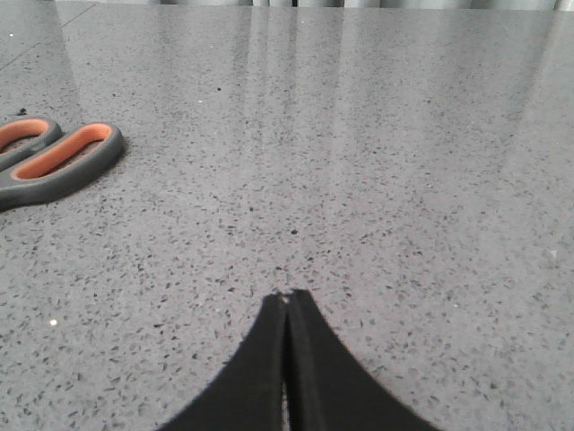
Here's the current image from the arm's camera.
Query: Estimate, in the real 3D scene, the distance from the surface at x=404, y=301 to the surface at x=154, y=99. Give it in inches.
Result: 9.2 inches
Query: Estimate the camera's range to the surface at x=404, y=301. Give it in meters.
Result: 0.172 meters
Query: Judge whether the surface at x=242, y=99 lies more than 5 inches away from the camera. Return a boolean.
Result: true
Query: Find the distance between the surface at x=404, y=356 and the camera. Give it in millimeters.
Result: 153 millimeters
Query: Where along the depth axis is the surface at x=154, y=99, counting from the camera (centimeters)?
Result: 31.9 centimeters
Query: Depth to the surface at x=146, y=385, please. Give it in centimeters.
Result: 14.3 centimeters
